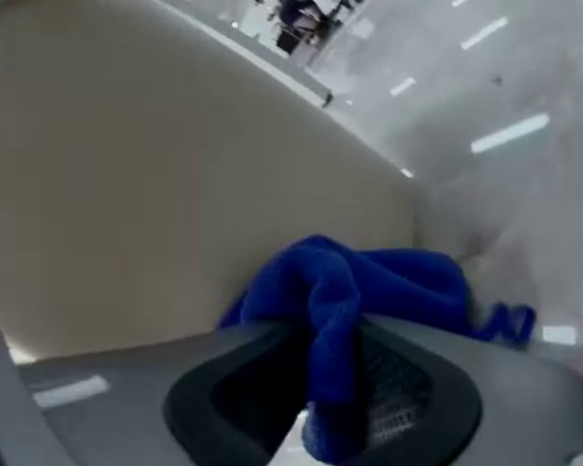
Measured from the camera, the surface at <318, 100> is 67 cm away.
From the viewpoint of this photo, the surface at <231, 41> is 54 cm away.
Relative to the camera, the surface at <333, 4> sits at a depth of 154 cm.
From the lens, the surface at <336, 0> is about 151 cm away.
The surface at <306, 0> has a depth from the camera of 151 cm.
